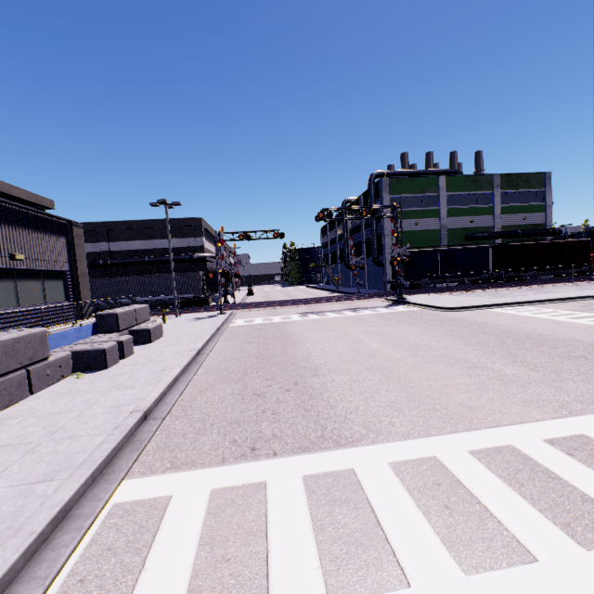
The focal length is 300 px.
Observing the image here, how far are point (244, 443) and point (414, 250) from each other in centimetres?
3369

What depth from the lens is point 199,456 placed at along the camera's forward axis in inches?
213

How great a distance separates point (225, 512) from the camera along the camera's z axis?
13.3ft

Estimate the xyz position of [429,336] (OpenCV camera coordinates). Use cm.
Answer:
(600, 179, 1348)

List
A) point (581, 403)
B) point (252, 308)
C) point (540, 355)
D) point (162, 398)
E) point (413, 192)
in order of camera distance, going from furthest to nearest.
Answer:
point (413, 192), point (252, 308), point (540, 355), point (162, 398), point (581, 403)

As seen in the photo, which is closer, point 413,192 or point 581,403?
point 581,403

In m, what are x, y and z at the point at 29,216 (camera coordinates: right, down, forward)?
(-11.28, -3.38, 12.51)

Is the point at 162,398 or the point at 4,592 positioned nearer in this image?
the point at 4,592

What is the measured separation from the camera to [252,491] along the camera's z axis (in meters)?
4.42

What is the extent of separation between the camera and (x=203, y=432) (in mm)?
6238

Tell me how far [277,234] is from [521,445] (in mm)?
33206

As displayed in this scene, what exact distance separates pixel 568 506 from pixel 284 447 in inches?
160

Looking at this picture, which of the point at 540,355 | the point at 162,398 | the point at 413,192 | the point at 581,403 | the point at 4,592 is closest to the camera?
the point at 4,592

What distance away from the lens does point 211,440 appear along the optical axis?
5926 mm

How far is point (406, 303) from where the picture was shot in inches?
1024

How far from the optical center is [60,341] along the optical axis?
11.3 meters

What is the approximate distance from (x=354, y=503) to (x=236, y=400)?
14.6ft

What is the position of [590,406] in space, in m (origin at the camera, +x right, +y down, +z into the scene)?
(6.16, 2.29, 6.23)

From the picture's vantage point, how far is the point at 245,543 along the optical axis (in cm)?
356

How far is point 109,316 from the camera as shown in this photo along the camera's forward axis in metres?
13.8

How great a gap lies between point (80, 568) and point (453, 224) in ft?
151

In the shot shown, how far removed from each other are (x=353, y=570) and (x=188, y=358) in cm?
949

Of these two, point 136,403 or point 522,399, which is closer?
point 522,399
